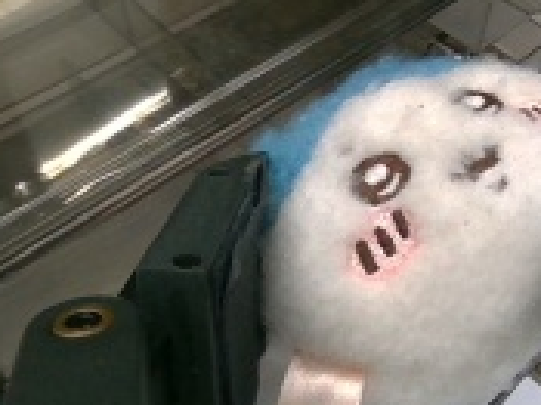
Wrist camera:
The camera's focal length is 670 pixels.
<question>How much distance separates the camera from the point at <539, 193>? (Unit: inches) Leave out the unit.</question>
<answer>2.9</answer>
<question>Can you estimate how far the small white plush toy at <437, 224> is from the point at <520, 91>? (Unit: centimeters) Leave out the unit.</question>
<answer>2.4</answer>
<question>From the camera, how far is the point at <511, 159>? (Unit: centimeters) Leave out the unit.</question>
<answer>7.6</answer>
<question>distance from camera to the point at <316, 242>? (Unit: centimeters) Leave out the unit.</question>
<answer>7.8</answer>
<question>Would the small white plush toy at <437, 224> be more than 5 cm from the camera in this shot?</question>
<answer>Yep</answer>
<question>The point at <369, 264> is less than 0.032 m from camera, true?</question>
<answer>Nope</answer>
